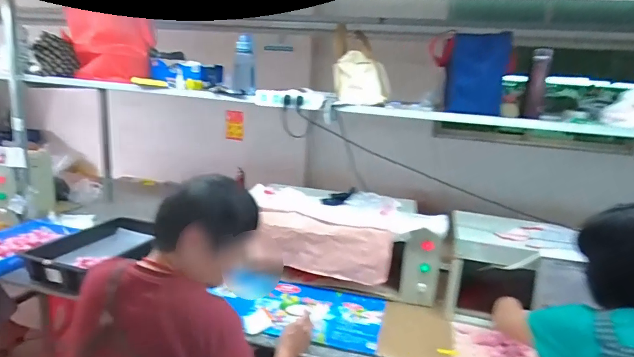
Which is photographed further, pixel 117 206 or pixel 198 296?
pixel 117 206

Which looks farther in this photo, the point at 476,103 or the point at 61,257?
the point at 61,257

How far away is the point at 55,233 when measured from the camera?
5.389 feet

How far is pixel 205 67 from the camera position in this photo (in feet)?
5.47

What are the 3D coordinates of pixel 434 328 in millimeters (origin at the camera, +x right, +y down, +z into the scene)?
(402, 513, 1403)

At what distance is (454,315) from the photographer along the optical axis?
1299 millimetres

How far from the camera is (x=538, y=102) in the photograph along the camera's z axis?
1.31 m

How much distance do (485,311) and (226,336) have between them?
2.823ft

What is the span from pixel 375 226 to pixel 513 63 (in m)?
0.67

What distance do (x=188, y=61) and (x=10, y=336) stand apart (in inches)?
61.75

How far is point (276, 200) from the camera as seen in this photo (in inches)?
60.32

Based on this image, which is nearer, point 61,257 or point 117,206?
point 61,257

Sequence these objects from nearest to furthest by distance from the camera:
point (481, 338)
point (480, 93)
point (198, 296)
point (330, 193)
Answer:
point (198, 296)
point (481, 338)
point (480, 93)
point (330, 193)

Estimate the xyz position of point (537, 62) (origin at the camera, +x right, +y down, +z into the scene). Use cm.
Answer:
(69.6, -36.6, 129.3)

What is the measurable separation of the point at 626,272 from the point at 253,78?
4.042ft

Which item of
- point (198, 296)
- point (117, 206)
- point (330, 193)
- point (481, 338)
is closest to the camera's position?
point (198, 296)

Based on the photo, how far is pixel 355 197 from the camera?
149.8cm

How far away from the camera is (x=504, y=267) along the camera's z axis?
1231 millimetres

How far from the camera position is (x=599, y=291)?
2.977 ft

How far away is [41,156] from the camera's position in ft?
6.84

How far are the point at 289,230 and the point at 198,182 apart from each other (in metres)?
0.60

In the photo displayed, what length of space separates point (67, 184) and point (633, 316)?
2448mm

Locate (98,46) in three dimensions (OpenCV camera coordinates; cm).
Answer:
(-84.9, -51.2, 158.5)
